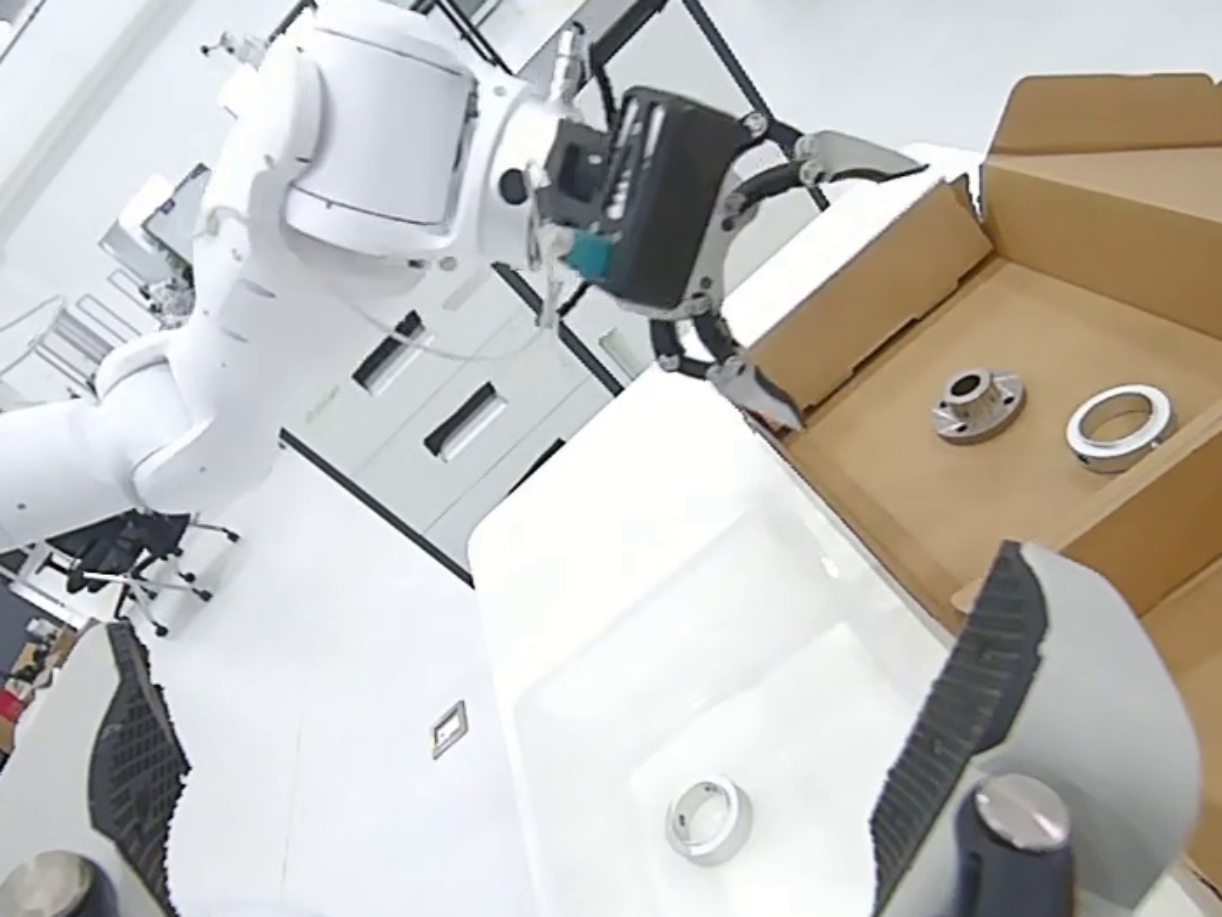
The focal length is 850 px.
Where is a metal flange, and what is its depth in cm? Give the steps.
Position in the image: (978, 399)
Edges: (932, 420), (1023, 390)
Apparent size = sqrt((1023 - 932)^2 + (420 - 390)^2) = 96 px
Physical size ≈ 5.5 cm
Distance from the camera = focal length * physical size / apparent size = 850 * 5.5 / 96 = 48.7 cm
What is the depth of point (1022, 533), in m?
0.439
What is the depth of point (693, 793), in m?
0.479
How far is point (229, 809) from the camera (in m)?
2.798
